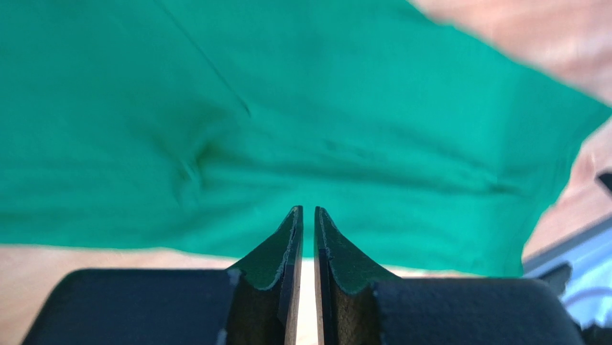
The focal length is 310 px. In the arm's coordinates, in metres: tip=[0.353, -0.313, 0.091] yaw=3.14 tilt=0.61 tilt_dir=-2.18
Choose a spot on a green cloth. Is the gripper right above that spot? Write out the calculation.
Green cloth: pixel (201, 114)
Going straight down, the gripper lands at: (267, 162)
Gap right in the picture ~ -0.041 m
Gap up in the picture ~ 0.036 m
Picture right, in the arm's axes = (cos(yaw), sin(yaw)) = (cos(3.14), sin(3.14)) = (-1.000, 0.002)
Picture up, in the arm's axes = (-sin(yaw), cos(yaw)) = (-0.002, -1.000)
Move = gap right * picture right + gap up * picture up = -0.041 * (-1.000, 0.002) + 0.036 * (-0.002, -1.000) = (0.041, -0.036) m
Goal = tip + move = (0.353, -0.313) + (0.041, -0.036) = (0.394, -0.349) m
Length of the move = sqrt(0.041**2 + (-0.036)**2) = 0.055 m
Lined up (within 0.02 m)? 0.055 >= 0.02, so no
